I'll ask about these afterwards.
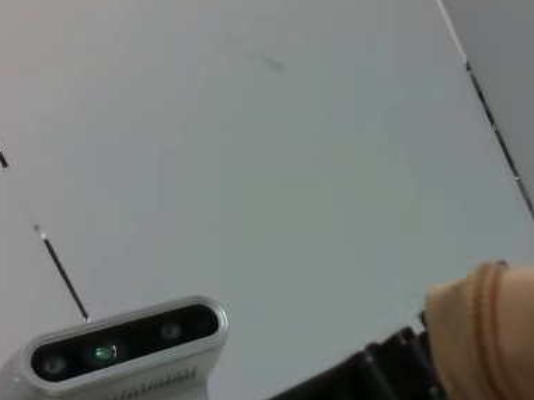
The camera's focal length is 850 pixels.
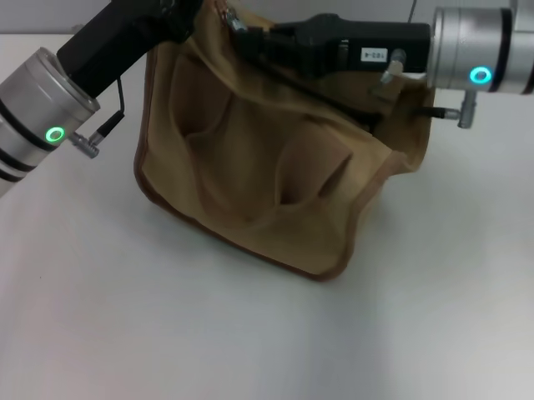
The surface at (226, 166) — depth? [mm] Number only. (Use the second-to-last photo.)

766

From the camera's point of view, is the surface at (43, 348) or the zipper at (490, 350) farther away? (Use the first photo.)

surface at (43, 348)

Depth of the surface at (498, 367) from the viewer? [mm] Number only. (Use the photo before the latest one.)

210

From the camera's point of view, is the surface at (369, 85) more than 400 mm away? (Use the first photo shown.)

Yes.

